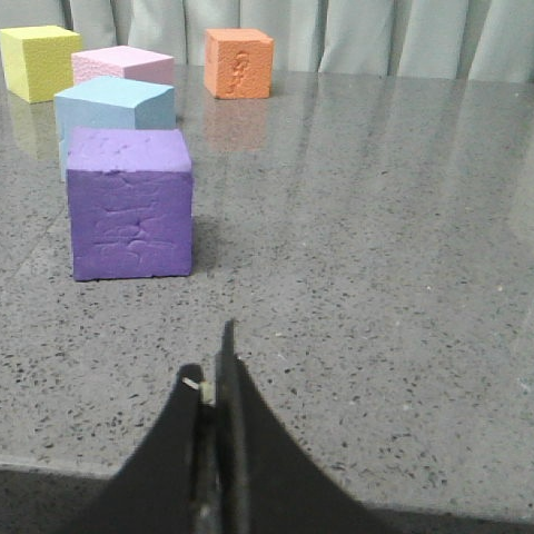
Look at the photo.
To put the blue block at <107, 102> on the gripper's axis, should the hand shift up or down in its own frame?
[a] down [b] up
b
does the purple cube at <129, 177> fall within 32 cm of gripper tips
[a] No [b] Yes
b
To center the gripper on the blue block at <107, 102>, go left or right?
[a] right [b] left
b
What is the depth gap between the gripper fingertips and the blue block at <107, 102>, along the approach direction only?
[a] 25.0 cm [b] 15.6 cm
a
